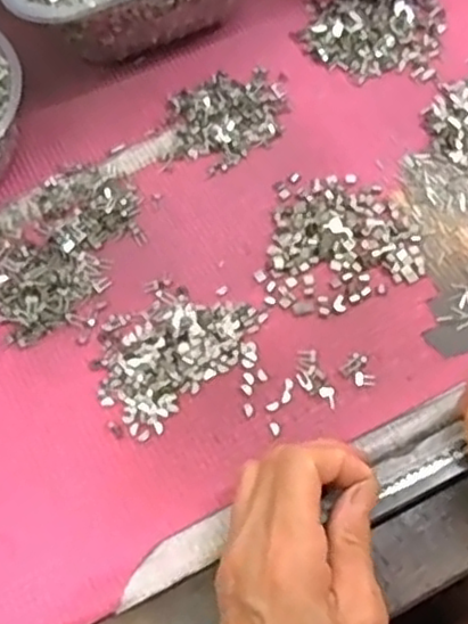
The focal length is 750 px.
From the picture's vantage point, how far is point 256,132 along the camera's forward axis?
462 millimetres

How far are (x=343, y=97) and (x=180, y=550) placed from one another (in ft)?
0.937

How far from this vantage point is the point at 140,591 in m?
0.365

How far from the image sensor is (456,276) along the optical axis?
0.415m

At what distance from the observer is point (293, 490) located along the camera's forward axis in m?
0.313

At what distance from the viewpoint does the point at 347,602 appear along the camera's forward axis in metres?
0.309

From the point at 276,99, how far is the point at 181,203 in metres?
0.093

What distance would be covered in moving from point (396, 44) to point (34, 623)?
39.1cm

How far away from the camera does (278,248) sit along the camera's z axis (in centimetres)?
42.8

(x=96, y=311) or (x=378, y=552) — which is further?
(x=96, y=311)

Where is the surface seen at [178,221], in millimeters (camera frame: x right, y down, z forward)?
(-33, -54, 447)

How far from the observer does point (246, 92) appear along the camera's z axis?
1.544 ft

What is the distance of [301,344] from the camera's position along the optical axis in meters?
0.405

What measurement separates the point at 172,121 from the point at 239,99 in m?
0.044

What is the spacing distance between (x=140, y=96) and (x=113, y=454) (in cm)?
23.4

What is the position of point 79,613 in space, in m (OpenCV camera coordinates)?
(-0.071, 0.139, 0.366)

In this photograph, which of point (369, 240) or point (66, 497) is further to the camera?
point (369, 240)

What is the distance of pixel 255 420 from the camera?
0.393 m

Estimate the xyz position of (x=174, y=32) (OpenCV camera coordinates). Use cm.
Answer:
(-3.8, -18.1, 48.0)

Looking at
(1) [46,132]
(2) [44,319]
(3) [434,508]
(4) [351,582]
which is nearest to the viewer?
(4) [351,582]

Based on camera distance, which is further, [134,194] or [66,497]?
[134,194]

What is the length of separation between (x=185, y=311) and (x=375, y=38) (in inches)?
8.80

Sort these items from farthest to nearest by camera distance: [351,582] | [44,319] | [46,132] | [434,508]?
[46,132]
[44,319]
[434,508]
[351,582]
